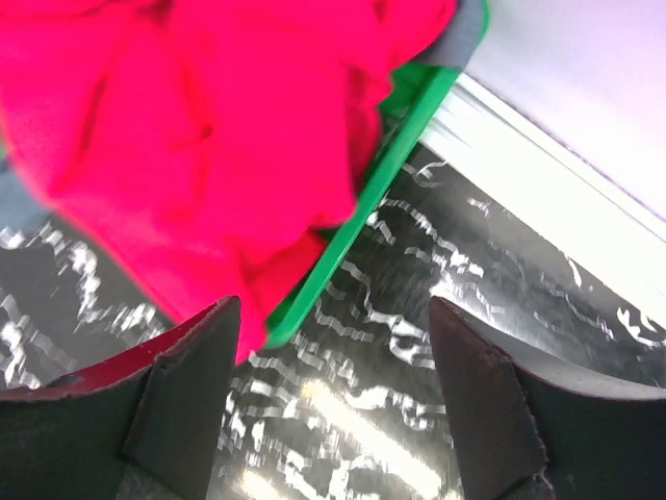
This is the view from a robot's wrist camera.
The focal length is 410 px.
**How far does the camera sit from the green plastic bin at (348, 234)? A rough figure will do. Use a full sentence.**
Seen from the camera, the green plastic bin at (348, 234) lies at a depth of 247 mm.

**Is point (469, 113) farther from the camera than the bright pink-red cloth t-shirt at (208, 135)? (Y/N)**
Y

**At what distance from the camera does point (316, 463) appear? A rough figure will do. Tell me briefly.**
Along the camera's viewing axis, point (316, 463) is 334 mm out.

